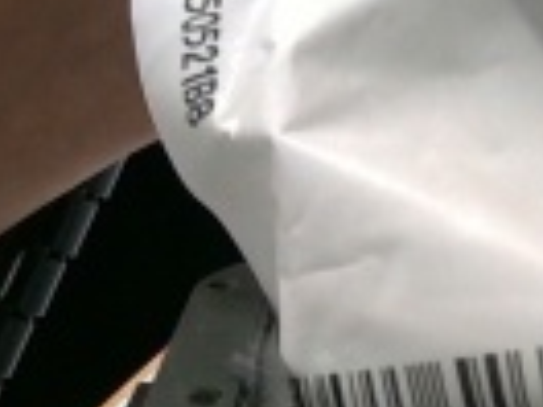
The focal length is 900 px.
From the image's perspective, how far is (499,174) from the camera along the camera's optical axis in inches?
2.87

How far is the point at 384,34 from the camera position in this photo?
76 millimetres

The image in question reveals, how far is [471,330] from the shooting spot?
0.227 feet

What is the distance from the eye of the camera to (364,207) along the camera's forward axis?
0.074m

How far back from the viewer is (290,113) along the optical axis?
77mm

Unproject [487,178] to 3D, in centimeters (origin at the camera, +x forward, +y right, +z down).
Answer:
(7.3, 1.8, -0.2)

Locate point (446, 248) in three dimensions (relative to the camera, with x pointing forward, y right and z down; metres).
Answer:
(0.071, 0.014, 0.004)

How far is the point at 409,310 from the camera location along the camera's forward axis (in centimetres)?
7.1

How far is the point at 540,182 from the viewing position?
0.072 meters

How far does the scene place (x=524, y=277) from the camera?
0.068m

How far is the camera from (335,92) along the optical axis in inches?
3.02

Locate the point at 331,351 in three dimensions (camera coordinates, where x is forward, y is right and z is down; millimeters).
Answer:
(74, 5, 12)
